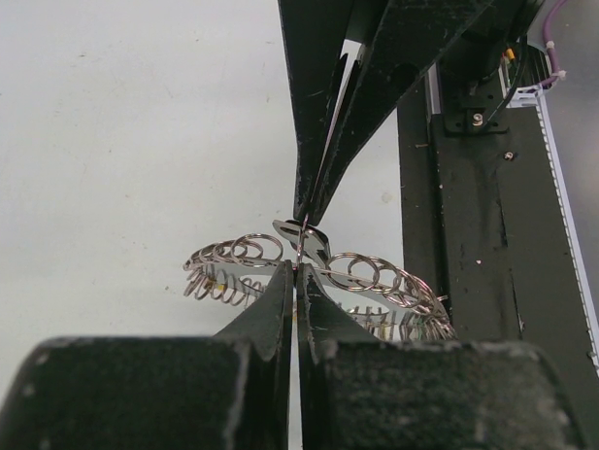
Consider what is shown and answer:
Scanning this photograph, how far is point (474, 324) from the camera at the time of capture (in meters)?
0.36

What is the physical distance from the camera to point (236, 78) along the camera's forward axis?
0.52 meters

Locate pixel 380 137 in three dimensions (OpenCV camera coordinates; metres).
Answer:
(0.098, -0.106, 0.460)

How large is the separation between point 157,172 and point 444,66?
0.38m

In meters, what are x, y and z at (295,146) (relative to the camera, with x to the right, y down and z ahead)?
(-0.005, -0.097, 0.468)

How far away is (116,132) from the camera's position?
0.51 meters

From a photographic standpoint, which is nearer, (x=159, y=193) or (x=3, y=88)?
(x=159, y=193)

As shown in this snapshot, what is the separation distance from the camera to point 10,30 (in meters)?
0.62

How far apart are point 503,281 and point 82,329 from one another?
0.44 metres

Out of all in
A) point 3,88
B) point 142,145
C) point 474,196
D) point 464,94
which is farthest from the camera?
point 3,88

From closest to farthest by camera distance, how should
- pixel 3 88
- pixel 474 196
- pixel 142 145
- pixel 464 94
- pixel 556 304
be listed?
pixel 556 304
pixel 474 196
pixel 464 94
pixel 142 145
pixel 3 88

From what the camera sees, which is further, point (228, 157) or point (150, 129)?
point (150, 129)

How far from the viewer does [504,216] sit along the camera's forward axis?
1.291 ft

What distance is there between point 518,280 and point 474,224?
69mm

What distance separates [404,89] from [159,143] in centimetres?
44.1

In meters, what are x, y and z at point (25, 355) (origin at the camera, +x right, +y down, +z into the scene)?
(-0.292, 0.139, 0.399)

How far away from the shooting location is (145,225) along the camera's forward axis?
17.64 inches

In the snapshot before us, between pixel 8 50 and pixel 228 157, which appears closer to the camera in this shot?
pixel 228 157

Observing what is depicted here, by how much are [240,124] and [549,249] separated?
1.238 ft

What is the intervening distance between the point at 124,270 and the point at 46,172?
0.20 meters

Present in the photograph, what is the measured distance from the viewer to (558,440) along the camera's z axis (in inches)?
1.17

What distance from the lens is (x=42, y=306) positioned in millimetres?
422

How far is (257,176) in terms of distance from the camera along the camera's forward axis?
17.94 inches
